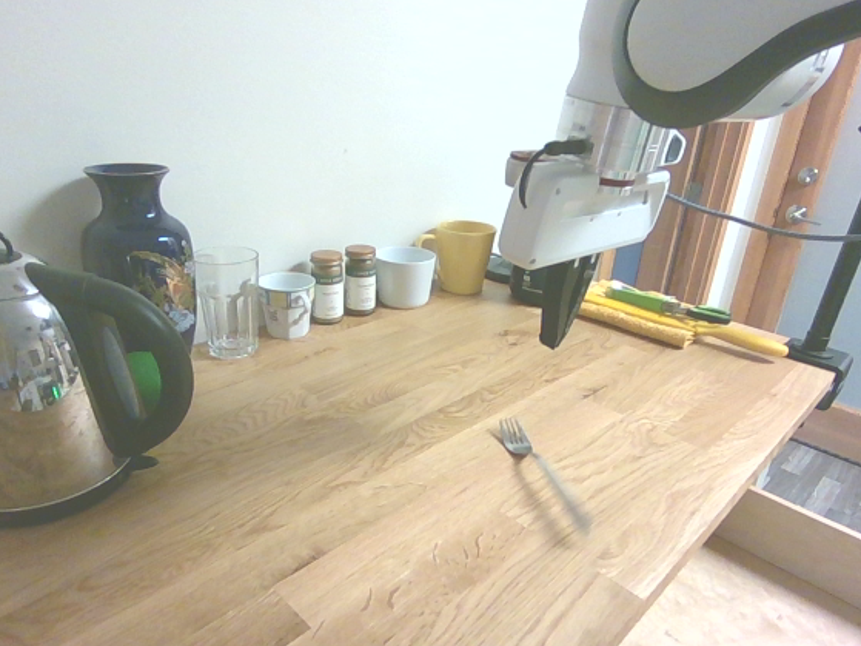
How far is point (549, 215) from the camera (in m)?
0.46
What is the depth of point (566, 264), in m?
0.54
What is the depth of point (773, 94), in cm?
36.5
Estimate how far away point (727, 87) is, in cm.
32.8
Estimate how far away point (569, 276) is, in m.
0.54
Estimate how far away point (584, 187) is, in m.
0.48
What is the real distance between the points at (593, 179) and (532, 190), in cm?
6.1
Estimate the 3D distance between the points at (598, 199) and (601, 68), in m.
0.10
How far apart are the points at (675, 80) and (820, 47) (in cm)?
6.8
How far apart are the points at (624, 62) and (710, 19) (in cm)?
5.1
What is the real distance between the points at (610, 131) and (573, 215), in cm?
6.7
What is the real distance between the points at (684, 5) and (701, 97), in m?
0.05
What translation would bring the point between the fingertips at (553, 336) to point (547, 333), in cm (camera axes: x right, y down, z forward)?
-0.7, -0.3, -0.5
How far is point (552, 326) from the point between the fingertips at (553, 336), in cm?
1.8
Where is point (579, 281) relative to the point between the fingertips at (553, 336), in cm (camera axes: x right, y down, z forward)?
1.5, -5.1, -3.9
